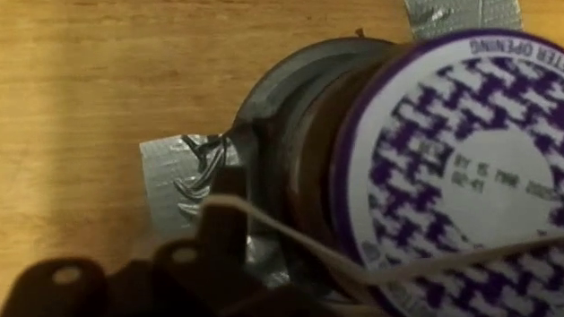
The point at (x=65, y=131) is 0 cm above the table.
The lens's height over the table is 26 cm.
